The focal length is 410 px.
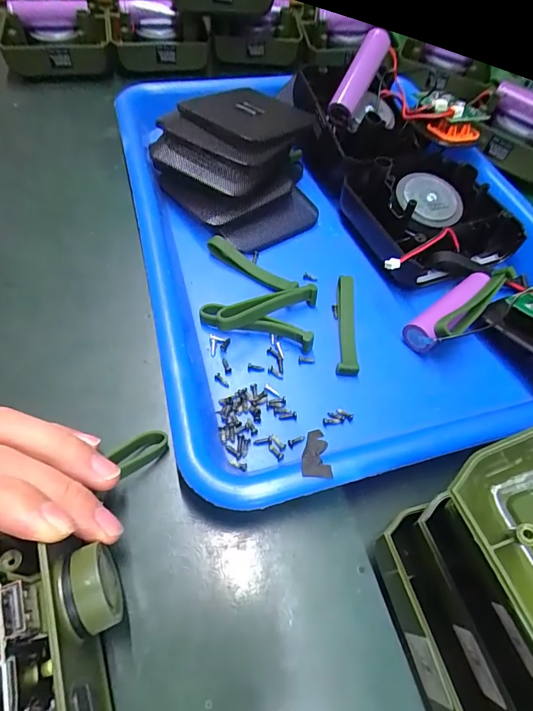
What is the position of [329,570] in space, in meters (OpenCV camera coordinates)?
(0.026, 0.089, 0.170)

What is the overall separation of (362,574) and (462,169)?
255mm

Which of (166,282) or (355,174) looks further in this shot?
(355,174)

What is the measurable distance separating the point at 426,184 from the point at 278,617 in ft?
0.852

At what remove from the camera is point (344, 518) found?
0.181 m

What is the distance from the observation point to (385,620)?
160 millimetres

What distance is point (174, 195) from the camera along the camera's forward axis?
275 millimetres

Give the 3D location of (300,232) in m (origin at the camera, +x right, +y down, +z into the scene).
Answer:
(0.023, -0.085, 0.283)

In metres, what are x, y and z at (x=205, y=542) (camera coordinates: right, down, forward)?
(-0.026, 0.078, 0.171)

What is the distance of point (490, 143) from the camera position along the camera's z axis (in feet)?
1.089

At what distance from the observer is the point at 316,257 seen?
274 mm

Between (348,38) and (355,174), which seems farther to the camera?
(348,38)

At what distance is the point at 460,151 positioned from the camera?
0.289 meters

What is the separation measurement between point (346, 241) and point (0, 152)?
10.84 inches

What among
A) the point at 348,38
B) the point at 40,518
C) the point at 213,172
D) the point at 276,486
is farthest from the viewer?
the point at 348,38

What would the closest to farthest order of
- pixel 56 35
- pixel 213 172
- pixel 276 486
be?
pixel 276 486, pixel 213 172, pixel 56 35

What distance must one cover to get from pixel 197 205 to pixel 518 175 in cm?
26.1

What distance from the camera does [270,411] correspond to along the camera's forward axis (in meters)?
0.204

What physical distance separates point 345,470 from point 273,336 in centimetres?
8.9

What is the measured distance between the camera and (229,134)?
259 mm

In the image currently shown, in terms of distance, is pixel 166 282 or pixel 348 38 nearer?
pixel 166 282

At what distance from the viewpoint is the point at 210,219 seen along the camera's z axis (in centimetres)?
26.2

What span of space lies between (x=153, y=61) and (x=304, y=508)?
1.353ft
